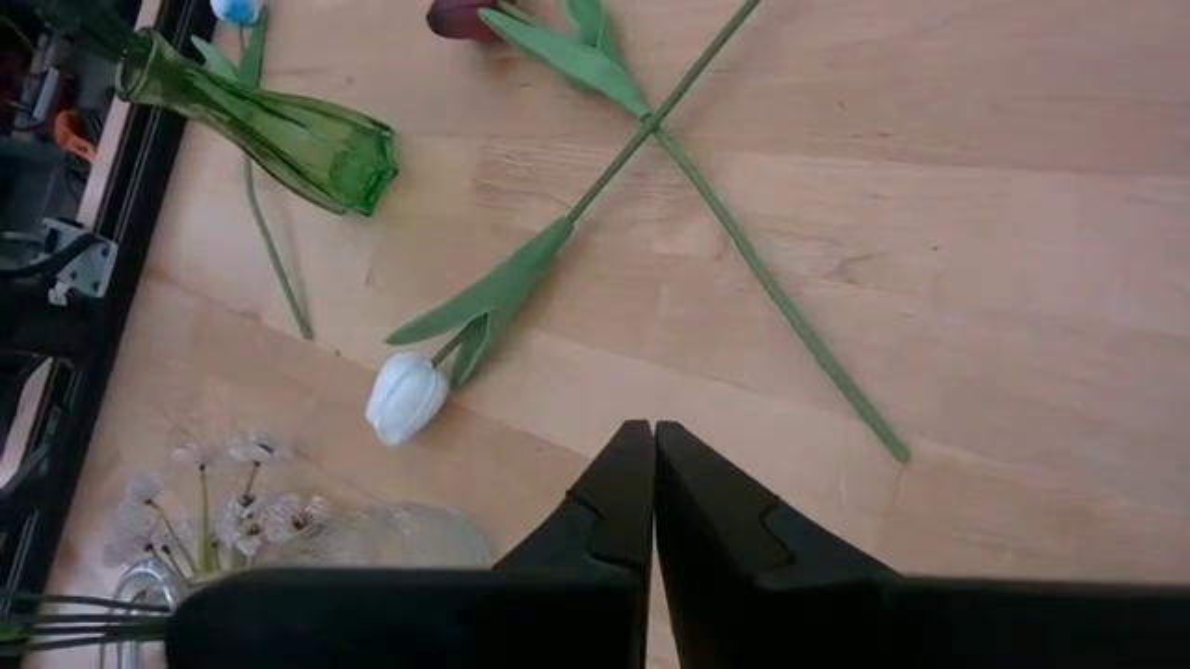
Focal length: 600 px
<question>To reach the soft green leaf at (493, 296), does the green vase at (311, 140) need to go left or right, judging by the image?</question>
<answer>right</answer>
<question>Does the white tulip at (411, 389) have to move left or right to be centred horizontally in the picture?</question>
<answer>right</answer>
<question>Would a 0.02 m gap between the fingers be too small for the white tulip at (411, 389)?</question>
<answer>yes</answer>
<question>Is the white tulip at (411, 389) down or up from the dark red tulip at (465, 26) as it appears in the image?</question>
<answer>down</answer>
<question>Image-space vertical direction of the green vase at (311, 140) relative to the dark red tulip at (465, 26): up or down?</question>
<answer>down</answer>
